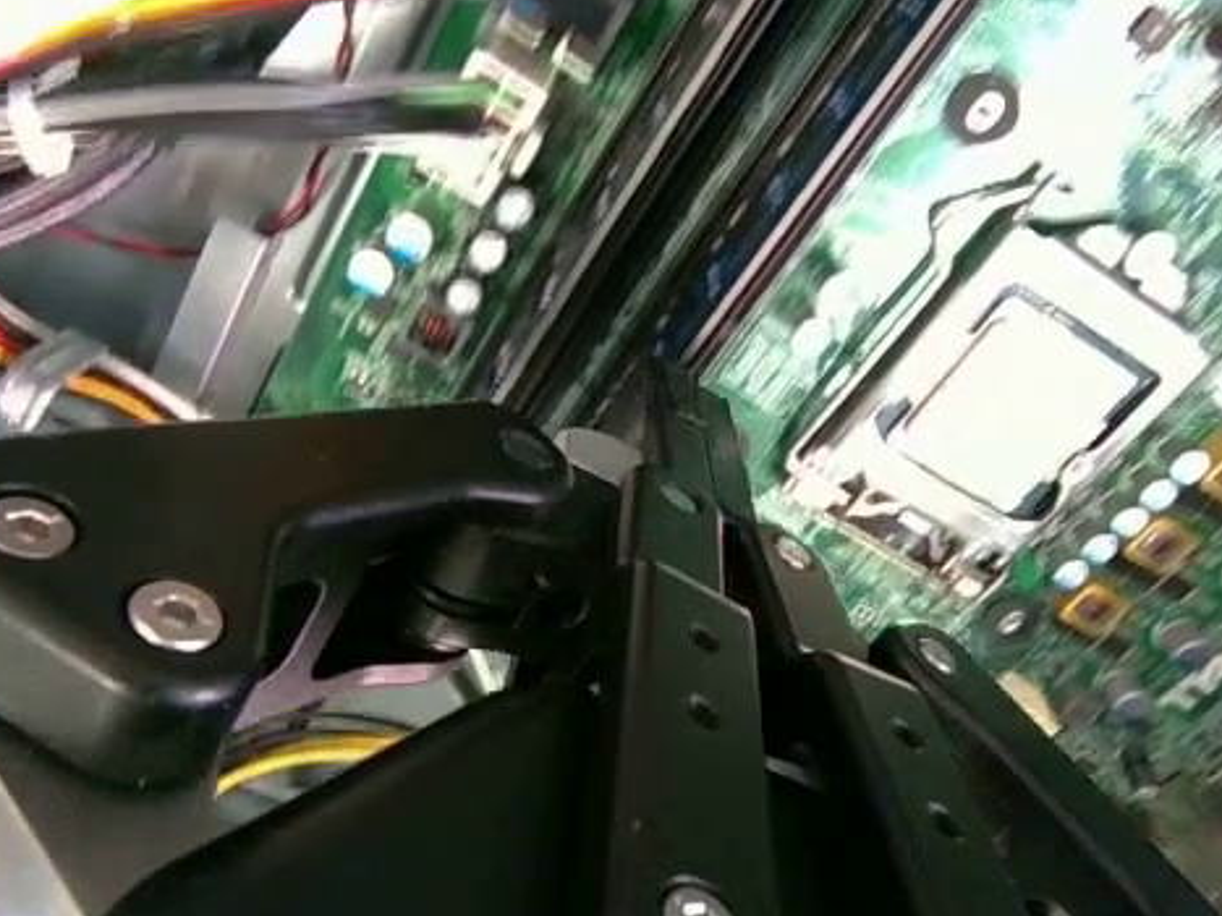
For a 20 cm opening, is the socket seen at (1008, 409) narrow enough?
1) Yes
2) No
1)
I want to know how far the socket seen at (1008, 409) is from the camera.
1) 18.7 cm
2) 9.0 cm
1)
